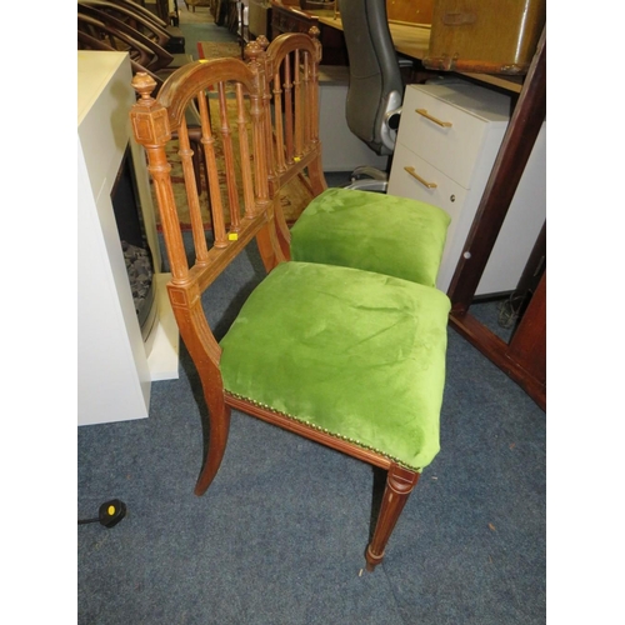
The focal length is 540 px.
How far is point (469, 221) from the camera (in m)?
1.585
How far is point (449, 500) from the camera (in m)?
1.252
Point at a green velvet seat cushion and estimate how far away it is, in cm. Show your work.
Location: (345, 356)
Opposite edges: (240, 311), (440, 396)
Size in the image = √((440 − 240)² + (396 − 311)²) = 217 px
Actual size ≈ 38.3 cm
Depth = focal length × actual size ÷ size in the image = 540 × 38.3 ÷ 217 = 95.3 cm
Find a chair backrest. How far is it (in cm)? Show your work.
Location: (226, 176)
Opposite edges: (209, 61), (209, 356)
Size in the image = 356 − 61 = 295 px
Actual size ≈ 53.9 cm
Depth = focal length × actual size ÷ size in the image = 540 × 53.9 ÷ 295 = 98.7 cm
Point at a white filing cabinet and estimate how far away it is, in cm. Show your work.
Location: (464, 170)
Opposite edges: (426, 85), (516, 283)
Size in the image = √((516 − 426)² + (283 − 85)²) = 217 px
Actual size ≈ 64.4 cm
Depth = focal length × actual size ÷ size in the image = 540 × 64.4 ÷ 217 = 160.3 cm
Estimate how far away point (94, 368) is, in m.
1.220
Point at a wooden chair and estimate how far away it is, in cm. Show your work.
Location: (299, 309)
Opposite edges: (149, 76), (404, 504)
Size in the image = √((404 − 149)² + (504 − 76)²) = 498 px
Actual size ≈ 88.8 cm
Depth = focal length × actual size ÷ size in the image = 540 × 88.8 ÷ 498 = 96.3 cm
